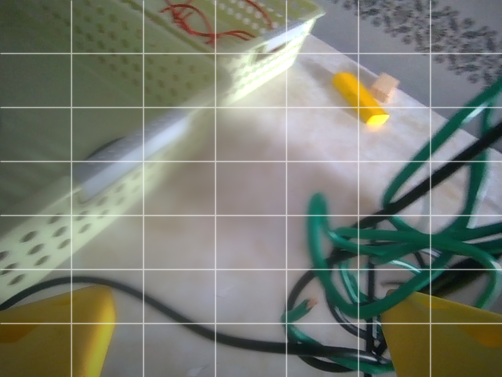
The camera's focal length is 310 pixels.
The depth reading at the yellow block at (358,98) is 40.6 cm.
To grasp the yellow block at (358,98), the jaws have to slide right.
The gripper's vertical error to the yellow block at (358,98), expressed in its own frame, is 0.4 cm up.
